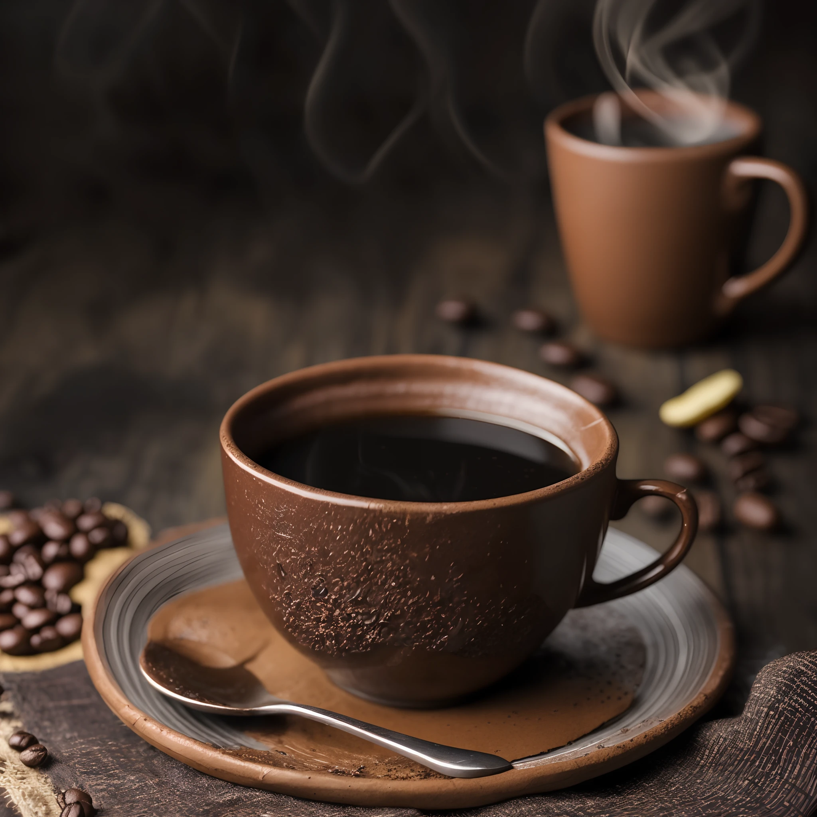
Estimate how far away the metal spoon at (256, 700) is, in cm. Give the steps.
Edge pixels: (143, 651), (486, 775)
Real span parallel to the image plane ≈ 10.6 cm
Span in pixels = √((486 − 143)² + (775 − 651)²) = 365 px
Focal length ≈ 3060 px
Distance = focal length × real span ÷ span in pixels = 3060 × 10.6 ÷ 365 = 88.9 cm
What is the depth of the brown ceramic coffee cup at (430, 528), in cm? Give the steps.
Edge pixels: (228, 522), (697, 522)
Real span parallel to the image plane ≈ 13.5 cm
Span in pixels = 697 − 228 = 469 px
Distance = focal length × real span ÷ span in pixels = 3060 × 13.5 ÷ 469 = 88.1 cm
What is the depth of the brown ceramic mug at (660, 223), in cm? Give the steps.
Edge pixels: (557, 221), (808, 221)
Real span parallel to the image plane ≈ 8.8 cm
Span in pixels = 808 − 557 = 251 px
Distance = focal length × real span ÷ span in pixels = 3060 × 8.8 ÷ 251 = 107.3 cm
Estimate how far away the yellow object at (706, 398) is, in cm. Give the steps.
Edge pixels: (663, 422), (741, 376)
Real span parallel to the image plane ≈ 3.1 cm
Span in pixels = √((741 − 663)² + (422 − 376)²) = 91 px
Distance = focal length × real span ÷ span in pixels = 3060 × 3.1 ÷ 91 = 104.2 cm
